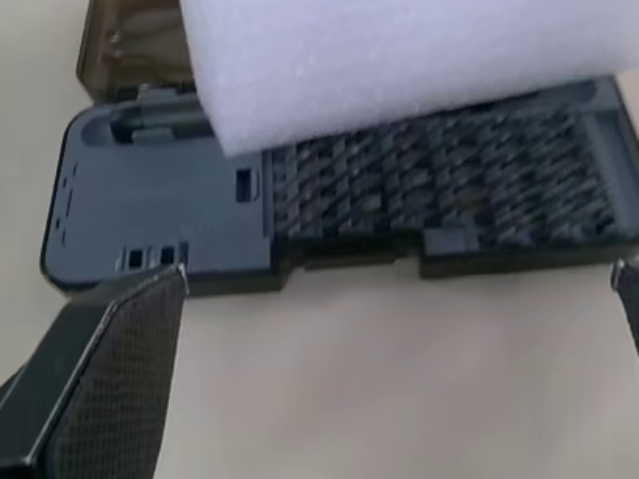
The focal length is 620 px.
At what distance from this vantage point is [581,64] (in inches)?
8.65

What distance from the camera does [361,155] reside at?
22.1cm

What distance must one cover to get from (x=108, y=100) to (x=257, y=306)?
4.32 inches

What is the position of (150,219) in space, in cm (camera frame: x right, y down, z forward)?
(-5.8, -0.7, 21.2)

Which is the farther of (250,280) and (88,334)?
(250,280)

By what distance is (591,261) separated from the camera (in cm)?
20.4

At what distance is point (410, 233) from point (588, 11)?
0.309ft

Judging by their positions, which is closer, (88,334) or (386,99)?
(88,334)

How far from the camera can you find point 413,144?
22.2 cm

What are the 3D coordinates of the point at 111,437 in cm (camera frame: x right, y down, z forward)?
(-2.3, 2.2, 6.8)

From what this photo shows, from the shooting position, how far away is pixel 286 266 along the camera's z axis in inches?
8.12

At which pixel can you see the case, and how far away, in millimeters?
[350, 211], 209 millimeters

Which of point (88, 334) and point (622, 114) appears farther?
point (622, 114)

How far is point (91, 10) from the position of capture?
0.922 ft

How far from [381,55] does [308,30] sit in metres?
0.026

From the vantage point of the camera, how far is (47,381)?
62 mm

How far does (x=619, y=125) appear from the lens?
0.219 metres

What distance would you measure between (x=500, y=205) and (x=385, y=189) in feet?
0.127
